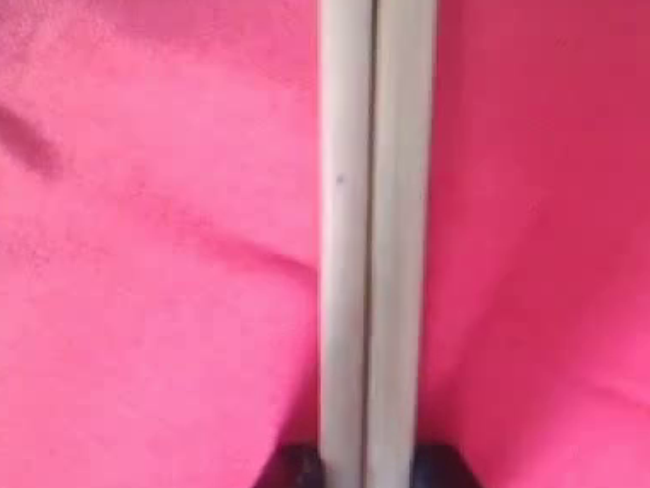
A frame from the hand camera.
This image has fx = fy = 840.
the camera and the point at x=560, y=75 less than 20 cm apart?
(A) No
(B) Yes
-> (B)
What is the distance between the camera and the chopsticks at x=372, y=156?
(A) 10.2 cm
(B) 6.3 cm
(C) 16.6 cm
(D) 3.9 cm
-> (A)
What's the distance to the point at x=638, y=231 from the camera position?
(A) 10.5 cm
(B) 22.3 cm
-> (A)
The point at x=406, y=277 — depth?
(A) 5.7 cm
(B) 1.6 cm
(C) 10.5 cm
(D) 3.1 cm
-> (C)
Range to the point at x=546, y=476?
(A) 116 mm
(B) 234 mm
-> (A)
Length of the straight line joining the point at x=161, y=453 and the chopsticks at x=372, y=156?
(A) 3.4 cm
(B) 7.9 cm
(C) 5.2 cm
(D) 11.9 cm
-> (C)
